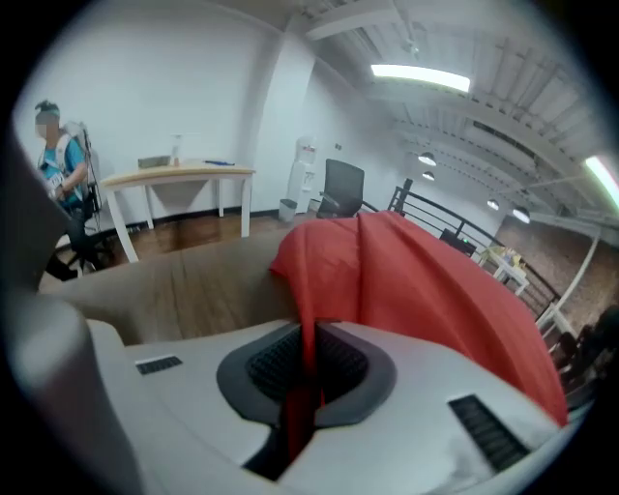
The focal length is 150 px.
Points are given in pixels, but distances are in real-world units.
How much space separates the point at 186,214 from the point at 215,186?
0.531 meters

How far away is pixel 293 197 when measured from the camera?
2.484m

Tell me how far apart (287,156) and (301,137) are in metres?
0.456

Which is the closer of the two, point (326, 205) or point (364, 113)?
point (326, 205)

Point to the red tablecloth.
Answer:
(388, 281)

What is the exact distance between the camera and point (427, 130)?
278.3 centimetres

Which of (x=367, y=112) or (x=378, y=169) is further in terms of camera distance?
(x=378, y=169)

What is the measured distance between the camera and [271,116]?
4.698 ft

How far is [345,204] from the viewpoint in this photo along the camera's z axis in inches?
59.70

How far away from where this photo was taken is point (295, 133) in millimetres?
2015

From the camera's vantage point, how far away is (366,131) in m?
2.971

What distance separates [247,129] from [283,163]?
28.55 inches

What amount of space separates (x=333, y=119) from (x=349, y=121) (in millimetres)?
524

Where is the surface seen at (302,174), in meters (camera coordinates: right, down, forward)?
(-0.112, -1.129, 2.271)

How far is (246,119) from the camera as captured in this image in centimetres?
142.9

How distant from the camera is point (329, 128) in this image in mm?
2337

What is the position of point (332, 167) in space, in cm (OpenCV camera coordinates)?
(23.0, -75.0, 134.9)

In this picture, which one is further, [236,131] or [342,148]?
[342,148]
